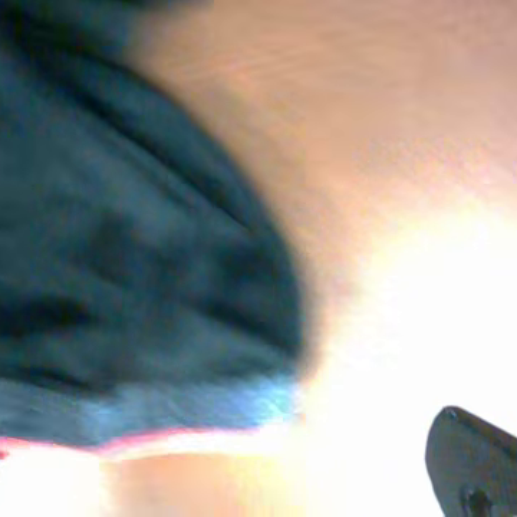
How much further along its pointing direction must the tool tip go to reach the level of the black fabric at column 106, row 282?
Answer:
18.2cm.
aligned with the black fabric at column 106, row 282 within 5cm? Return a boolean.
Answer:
False
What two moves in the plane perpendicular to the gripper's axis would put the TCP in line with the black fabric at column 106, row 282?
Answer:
Left: 6.4cm, then down: 6.2cm.
